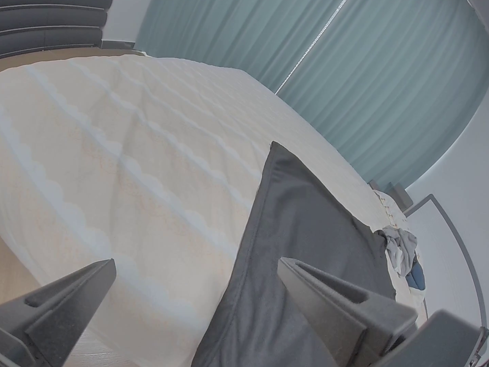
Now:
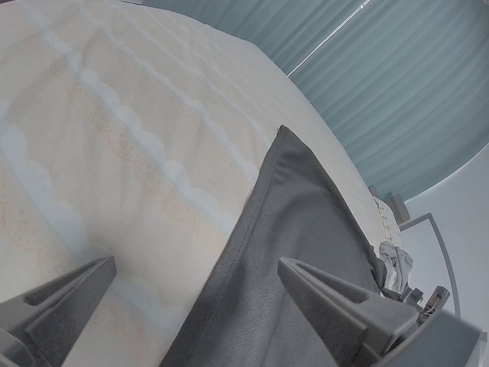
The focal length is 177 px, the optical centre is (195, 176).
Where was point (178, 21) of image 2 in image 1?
[183, 67]
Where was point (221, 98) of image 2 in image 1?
[229, 130]
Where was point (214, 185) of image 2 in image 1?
[236, 185]
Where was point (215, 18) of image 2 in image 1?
[204, 49]
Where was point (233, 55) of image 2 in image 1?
[228, 89]
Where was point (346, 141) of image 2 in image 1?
[340, 143]
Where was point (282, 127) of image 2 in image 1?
[273, 142]
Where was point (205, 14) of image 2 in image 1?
[195, 46]
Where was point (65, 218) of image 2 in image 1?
[170, 204]
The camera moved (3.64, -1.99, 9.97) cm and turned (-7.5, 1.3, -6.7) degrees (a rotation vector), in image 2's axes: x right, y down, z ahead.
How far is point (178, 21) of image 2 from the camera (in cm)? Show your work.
Match in image 1: (183, 67)
Lens distortion: too large to triangulate
Depth ≈ 34.7 cm
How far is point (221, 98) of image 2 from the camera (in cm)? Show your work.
Match in image 1: (229, 130)
Lens distortion: small
Without the rotation = (229, 130) rotated by (7.5, -1.3, 6.7) degrees = (233, 109)
Parallax in x = 233 − 221 = 12 px
Pixels from centre = 233 − 195 = 38 px
Depth = (focal length × move right − pixels from centre × move ahead) / parallax = (177 × 3.64 − 38 × 9.97) / 12 = (644.28 − 378.86) / 12 = 265.42 / 12 = 22.1 cm
